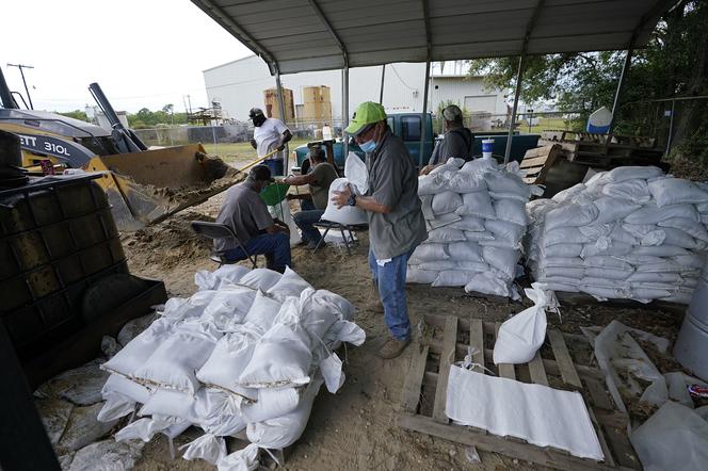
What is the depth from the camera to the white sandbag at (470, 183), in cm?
317.2
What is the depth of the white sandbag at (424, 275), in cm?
352.2
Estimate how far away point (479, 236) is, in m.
3.246
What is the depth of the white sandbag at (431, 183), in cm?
318.8
